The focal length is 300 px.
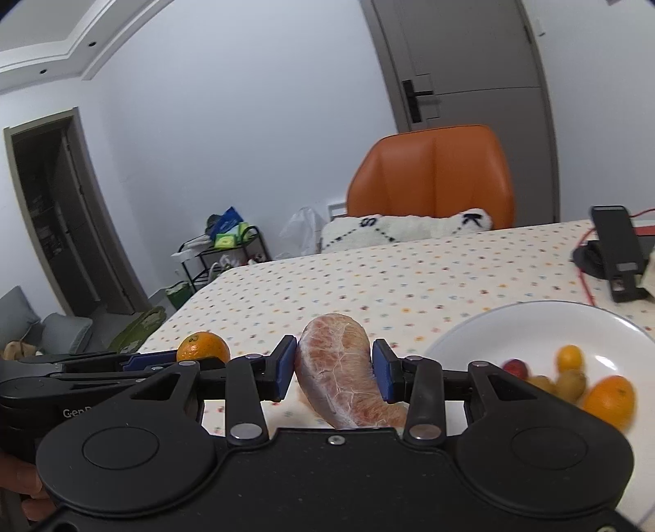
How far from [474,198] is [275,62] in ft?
4.765

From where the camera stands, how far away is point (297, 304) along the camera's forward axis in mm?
406

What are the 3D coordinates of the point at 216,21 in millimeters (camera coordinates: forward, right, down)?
(1336, -764, -1572)

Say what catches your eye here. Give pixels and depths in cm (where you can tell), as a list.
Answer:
- orange (610,399)
- white plate (532,327): 20.8 cm
- peeled pink grapefruit segment (340,368): 11.8 cm

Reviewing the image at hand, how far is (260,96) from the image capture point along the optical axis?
155.1 cm

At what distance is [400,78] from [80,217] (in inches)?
114.65

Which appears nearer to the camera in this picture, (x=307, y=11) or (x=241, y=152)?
(x=307, y=11)

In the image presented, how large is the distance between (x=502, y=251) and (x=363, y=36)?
150.0cm

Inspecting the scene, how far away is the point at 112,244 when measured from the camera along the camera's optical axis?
215.9cm

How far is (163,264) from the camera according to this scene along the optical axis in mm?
2411

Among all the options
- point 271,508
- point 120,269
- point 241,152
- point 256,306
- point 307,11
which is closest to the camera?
point 271,508

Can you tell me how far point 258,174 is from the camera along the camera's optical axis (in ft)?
5.903

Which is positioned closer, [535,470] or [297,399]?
[535,470]

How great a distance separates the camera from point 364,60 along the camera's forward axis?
1.332 m

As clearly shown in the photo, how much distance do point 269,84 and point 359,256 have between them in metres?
1.523

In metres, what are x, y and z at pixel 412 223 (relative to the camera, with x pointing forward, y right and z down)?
(0.716, 0.180, -0.112)

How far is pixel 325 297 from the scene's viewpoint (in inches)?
15.94

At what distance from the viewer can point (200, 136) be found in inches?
69.15
